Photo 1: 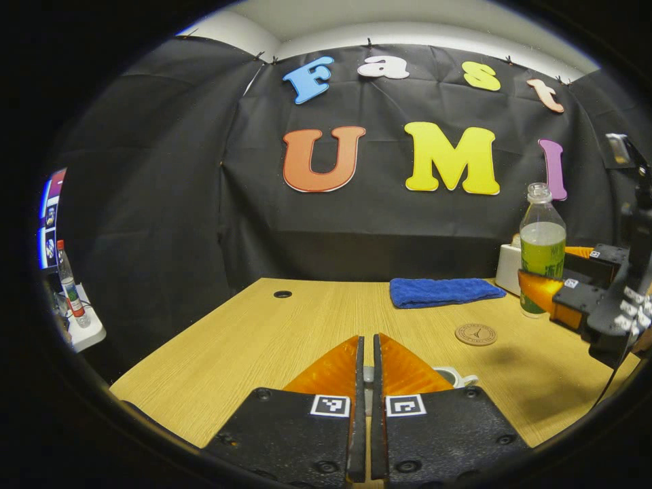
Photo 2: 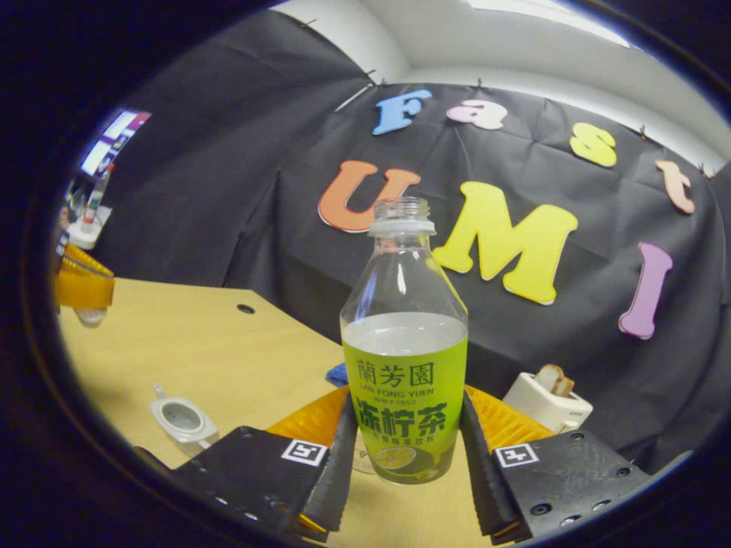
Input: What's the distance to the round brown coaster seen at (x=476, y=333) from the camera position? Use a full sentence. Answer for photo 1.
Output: The camera sees the round brown coaster seen at (x=476, y=333) at a depth of 31.4 centimetres.
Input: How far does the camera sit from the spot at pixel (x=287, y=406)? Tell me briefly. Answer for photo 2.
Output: The depth of the spot at pixel (x=287, y=406) is 32.5 centimetres.
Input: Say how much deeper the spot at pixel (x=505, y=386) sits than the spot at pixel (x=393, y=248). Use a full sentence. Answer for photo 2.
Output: Along the optical axis, the spot at pixel (x=505, y=386) is offset behind the spot at pixel (x=393, y=248) by 36.7 centimetres.
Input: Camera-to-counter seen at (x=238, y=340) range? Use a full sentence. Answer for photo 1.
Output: The range from the camera to the counter seen at (x=238, y=340) is 35.1 centimetres.
